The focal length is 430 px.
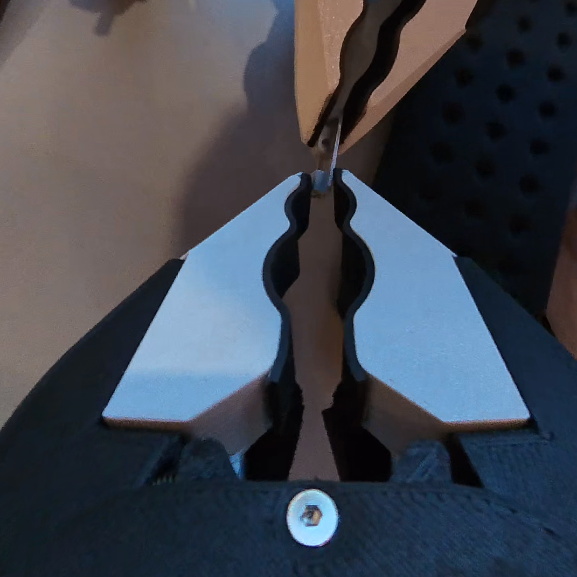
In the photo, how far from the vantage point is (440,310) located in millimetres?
82

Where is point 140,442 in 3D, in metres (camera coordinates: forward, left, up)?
(0.069, 0.020, -0.021)

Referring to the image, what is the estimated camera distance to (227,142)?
8.71 inches

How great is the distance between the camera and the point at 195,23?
0.220m

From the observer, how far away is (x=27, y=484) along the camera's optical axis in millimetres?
66

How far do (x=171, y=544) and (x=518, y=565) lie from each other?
0.038 m

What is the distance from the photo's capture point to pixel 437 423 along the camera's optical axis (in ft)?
0.217

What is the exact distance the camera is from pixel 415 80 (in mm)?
143

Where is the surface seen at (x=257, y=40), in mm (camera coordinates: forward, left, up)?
(221, 17, 138)

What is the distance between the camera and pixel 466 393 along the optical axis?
6.9 cm

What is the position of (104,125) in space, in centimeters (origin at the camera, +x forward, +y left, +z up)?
(22.1, 9.3, 8.6)

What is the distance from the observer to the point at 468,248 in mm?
203

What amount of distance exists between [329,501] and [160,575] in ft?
0.063

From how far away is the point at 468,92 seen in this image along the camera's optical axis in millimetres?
200

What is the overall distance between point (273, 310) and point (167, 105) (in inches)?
7.08
